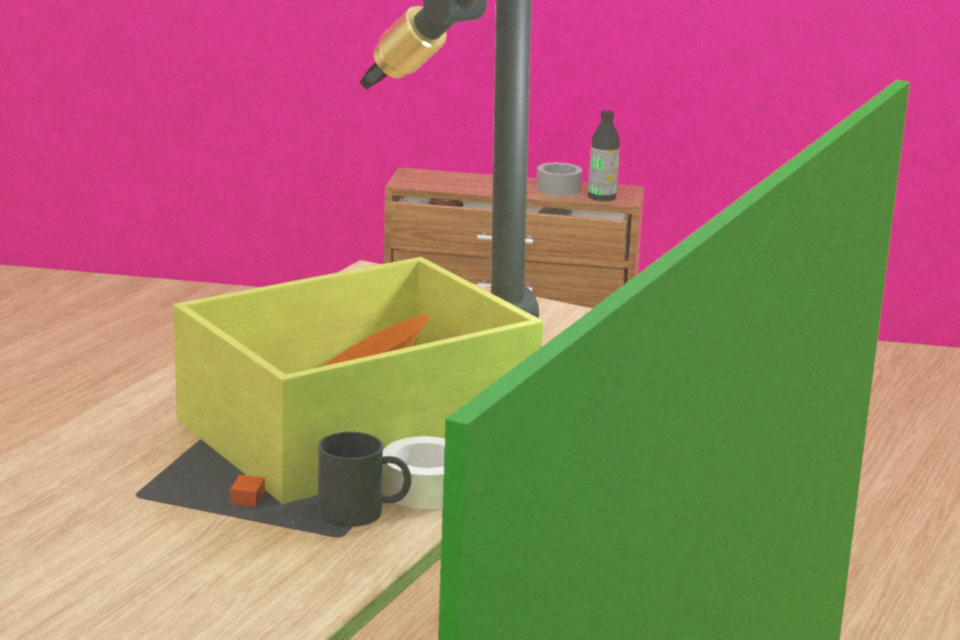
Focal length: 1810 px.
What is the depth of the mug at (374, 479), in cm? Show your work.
Physical span ≈ 11.5 cm
Edge pixels: (318, 479), (411, 479)
Span in the image = 411 - 318 = 93 px
Depth = focal length · physical span / span in the image = 1810 · 11.5 / 93 = 223.8 cm
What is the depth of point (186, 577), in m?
2.095
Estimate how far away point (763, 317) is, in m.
2.170
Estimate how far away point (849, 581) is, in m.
3.786
